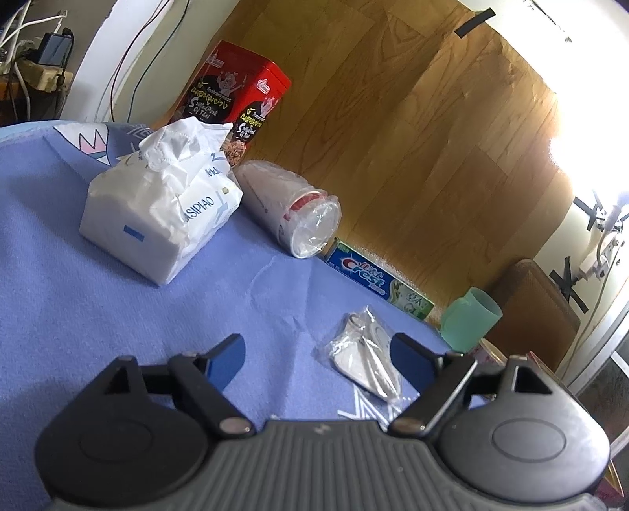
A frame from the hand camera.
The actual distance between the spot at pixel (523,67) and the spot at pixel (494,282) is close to 433 millimetres.
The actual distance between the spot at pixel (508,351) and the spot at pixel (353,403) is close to 509 millimetres.
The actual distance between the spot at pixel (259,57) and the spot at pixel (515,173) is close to 457 millimetres.
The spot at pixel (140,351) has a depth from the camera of 123 millimetres.
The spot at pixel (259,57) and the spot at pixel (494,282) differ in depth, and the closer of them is the spot at pixel (259,57).
